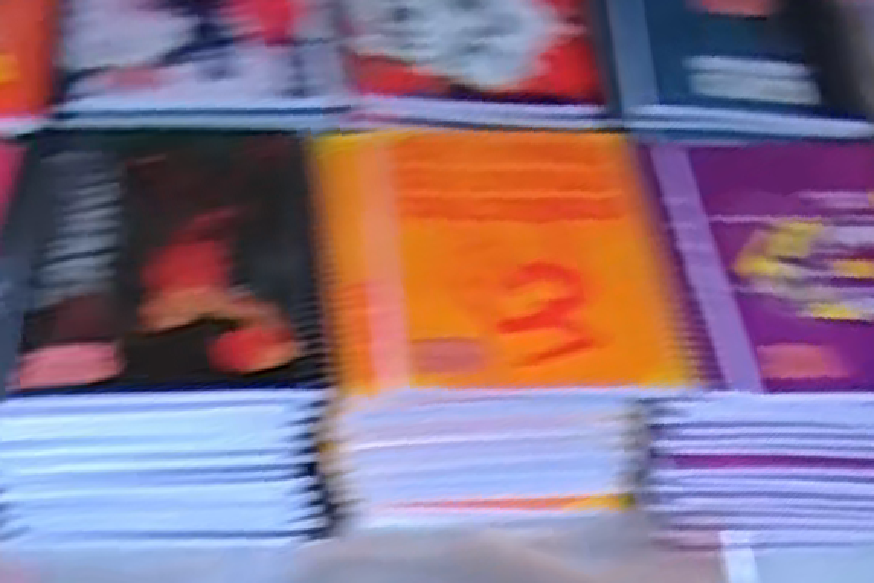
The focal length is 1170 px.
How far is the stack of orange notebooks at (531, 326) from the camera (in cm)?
64.8
